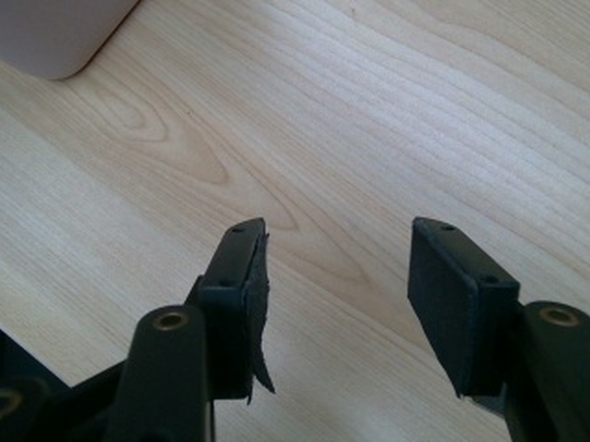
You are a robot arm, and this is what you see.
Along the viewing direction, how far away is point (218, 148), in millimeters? 193
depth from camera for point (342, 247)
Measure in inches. 7.2
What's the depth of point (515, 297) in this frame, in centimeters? 6.9
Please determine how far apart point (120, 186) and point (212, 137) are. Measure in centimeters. 5.0
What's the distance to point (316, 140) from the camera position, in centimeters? 18.9
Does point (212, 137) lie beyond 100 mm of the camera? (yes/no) Yes
